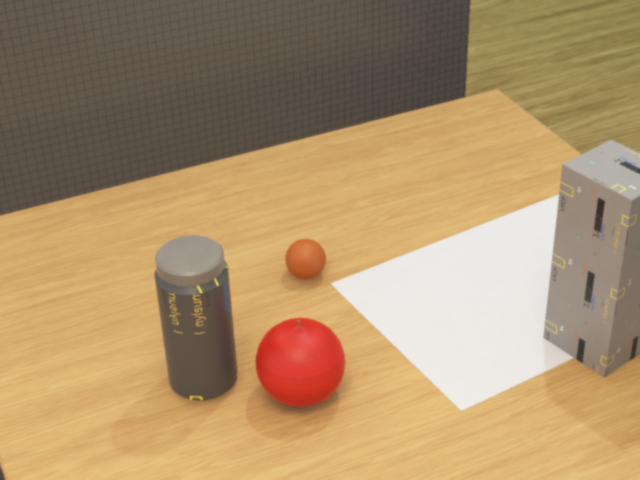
Please tell me the depth of the jar @ (x=196, y=317) as seen from the camera. -> 99.3 centimeters
what depth is the box @ (x=597, y=260) at -> 101.1 centimeters
Quick one: depth of the ball @ (x=305, y=259)? -> 117.6 centimeters
Tell me: the surface at (x=226, y=114) or the surface at (x=233, y=376), which is nearer the camera? -> the surface at (x=233, y=376)
closer one? the surface at (x=274, y=385) / the surface at (x=309, y=298) -> the surface at (x=274, y=385)
how far away is the surface at (x=309, y=298) from the jar @ (x=196, y=317) -> 20.8 centimeters
